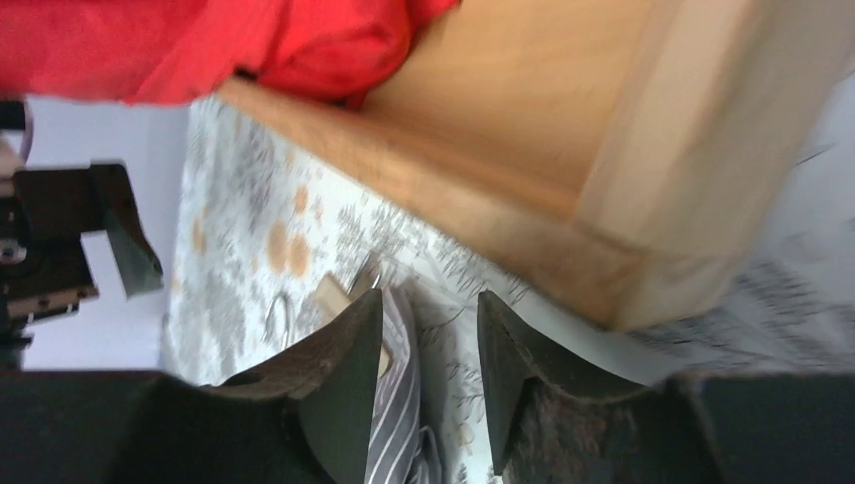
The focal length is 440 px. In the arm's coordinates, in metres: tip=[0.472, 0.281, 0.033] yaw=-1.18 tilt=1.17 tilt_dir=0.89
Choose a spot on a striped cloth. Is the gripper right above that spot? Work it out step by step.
Striped cloth: at (398, 404)
Going straight down, the gripper lands at: (480, 295)
Error right in the picture ≈ -0.037 m
Error up in the picture ≈ -0.047 m
Picture right, in the arm's axes = (cos(yaw), sin(yaw)) = (cos(-1.18), sin(-1.18)) = (0.381, -0.925)
Picture up, in the arm's axes = (-sin(yaw), cos(yaw)) = (0.925, 0.381)
Move = error right × picture right + error up × picture up = -0.037 × (0.381, -0.925) + (-0.047) × (0.925, 0.381) = (-0.058, 0.016) m
Target = tip + move = (0.472, 0.281) + (-0.058, 0.016) = (0.414, 0.297) m
Length of the move = √((-0.058)² + 0.016²) = 0.060 m
Lined up (within 0.02 m)? 0.060 ≥ 0.02, so no
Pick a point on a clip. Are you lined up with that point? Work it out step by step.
Clip: at (337, 296)
Going straight down, the gripper lands at: (480, 295)
Error right in the picture ≈ -0.119 m
Error up in the picture ≈ -0.005 m
Picture right, in the arm's axes = (cos(yaw), sin(yaw)) = (cos(-1.18), sin(-1.18)) = (0.381, -0.925)
Picture up, in the arm's axes = (-sin(yaw), cos(yaw)) = (0.925, 0.381)
Move = error right × picture right + error up × picture up = -0.119 × (0.381, -0.925) + (-0.005) × (0.925, 0.381) = (-0.050, 0.108) m
Target = tip + move = (0.472, 0.281) + (-0.050, 0.108) = (0.422, 0.389) m
Length of the move = √((-0.050)² + 0.108²) = 0.119 m
Lined up (within 0.02 m)? 0.119 ≥ 0.02, so no
